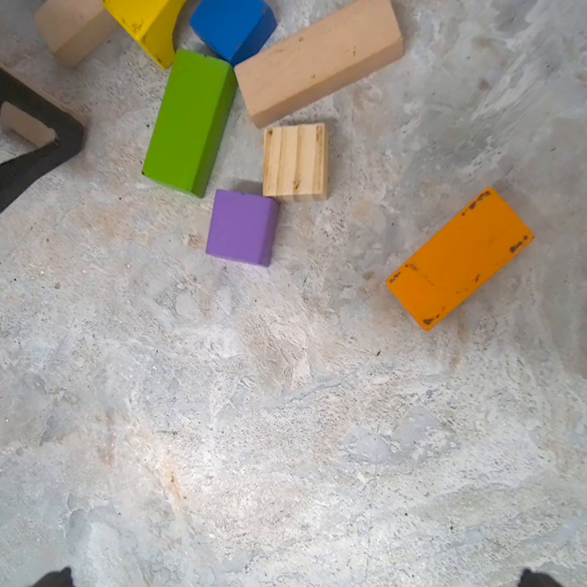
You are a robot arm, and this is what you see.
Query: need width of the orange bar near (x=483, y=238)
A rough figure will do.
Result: approx. 28mm
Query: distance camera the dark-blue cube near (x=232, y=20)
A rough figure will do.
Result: approx. 214mm
